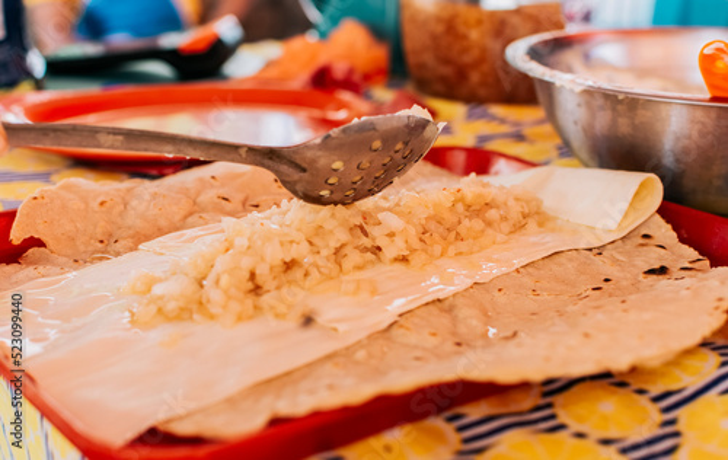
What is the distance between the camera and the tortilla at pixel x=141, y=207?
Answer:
Roughly 0.624 m
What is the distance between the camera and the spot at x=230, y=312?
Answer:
Roughly 0.535 m
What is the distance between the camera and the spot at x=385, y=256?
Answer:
Roughly 0.576 m
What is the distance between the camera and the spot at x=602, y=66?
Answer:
Roughly 0.772 m
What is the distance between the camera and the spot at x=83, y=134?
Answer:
Roughly 0.544 m
